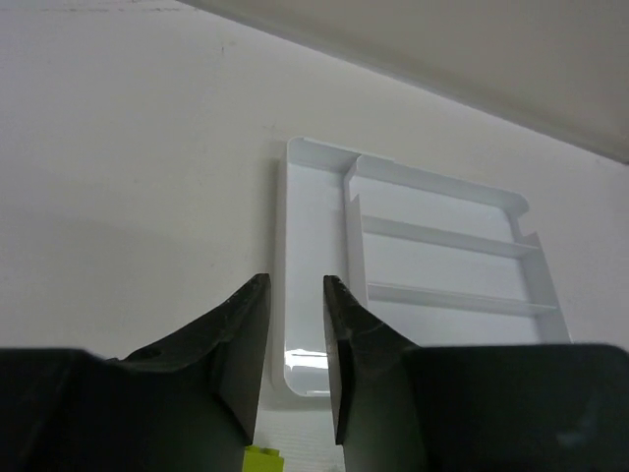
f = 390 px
For this image, determine the depth of the point at (347, 355). I need it in mm.
The image puts the point at (347, 355) at a depth of 73 mm.
Distance of the point at (208, 349) from the lens? I need it in mm.
The image puts the point at (208, 349) at a depth of 77 mm.
the depth at the point at (388, 280)? I need it in mm.
The estimated depth of the point at (388, 280) from the camera is 427 mm.
Distance from camera: which is greater, the point at (189, 277) or the point at (290, 212)?
For the point at (189, 277) versus the point at (290, 212), the deeper object is the point at (290, 212).
Tell me the distance from the viewpoint to the point at (258, 187). I need it in mm.
The camera is separated from the point at (258, 187) by 427 mm.
Give an estimate of the distance between the point at (258, 187) and the point at (388, 280). I need it in mm.
The segment joining the point at (258, 187) and the point at (388, 280) has a length of 177 mm.
